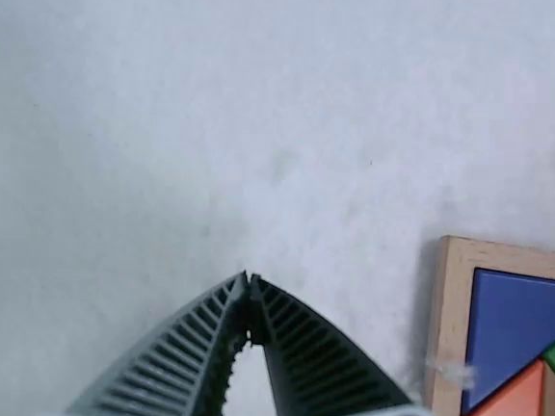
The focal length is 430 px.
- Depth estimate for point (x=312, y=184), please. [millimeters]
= 158
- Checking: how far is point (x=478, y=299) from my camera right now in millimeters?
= 143
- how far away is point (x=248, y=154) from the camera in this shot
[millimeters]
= 159
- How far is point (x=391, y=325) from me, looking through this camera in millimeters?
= 153
